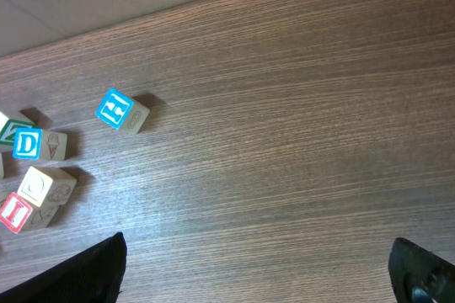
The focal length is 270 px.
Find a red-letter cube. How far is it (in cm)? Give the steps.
Location: (16, 210)
Edge pixels: (6, 224), (24, 200)
Size in pixels = sqrt((24 - 6)^2 + (224 - 200)^2) = 30 px
Physical size: about 2.8 cm
Distance = focal length * physical size / size in pixels = 270 * 2.8 / 30 = 25.2 cm
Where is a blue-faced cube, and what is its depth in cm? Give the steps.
Location: (122, 113)
Edge pixels: (113, 127), (130, 98)
Size in pixels = sqrt((130 - 113)^2 + (127 - 98)^2) = 34 px
Physical size: about 3.1 cm
Distance = focal length * physical size / size in pixels = 270 * 3.1 / 34 = 24.6 cm
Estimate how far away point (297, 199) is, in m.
0.251
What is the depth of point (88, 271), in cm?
7.5
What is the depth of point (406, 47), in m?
0.251
